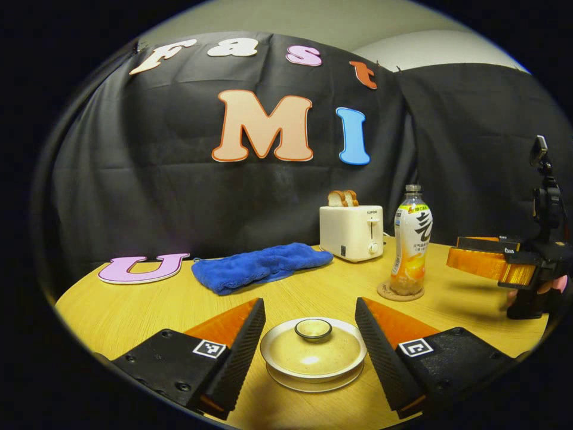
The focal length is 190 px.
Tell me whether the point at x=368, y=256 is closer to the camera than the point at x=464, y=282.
no

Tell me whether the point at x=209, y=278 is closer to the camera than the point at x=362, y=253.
yes

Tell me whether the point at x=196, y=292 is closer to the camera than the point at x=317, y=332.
no

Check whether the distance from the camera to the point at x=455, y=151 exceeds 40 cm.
yes

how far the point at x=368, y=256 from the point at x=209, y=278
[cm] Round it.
42

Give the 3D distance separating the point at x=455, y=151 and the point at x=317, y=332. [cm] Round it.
123

